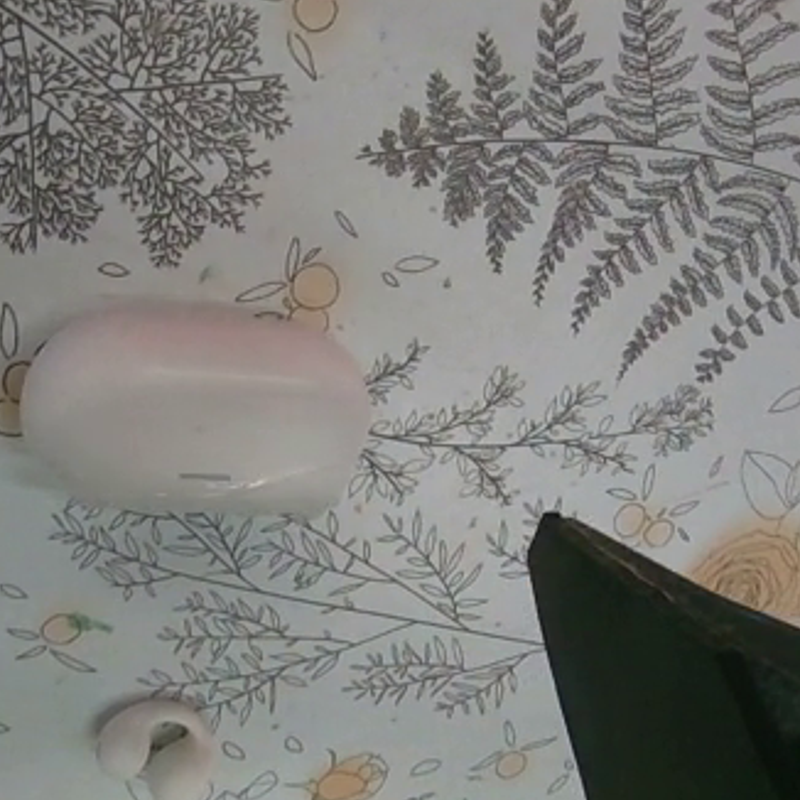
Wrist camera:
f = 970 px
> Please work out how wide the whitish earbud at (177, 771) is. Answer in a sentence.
That'd be about 2.7 centimeters.
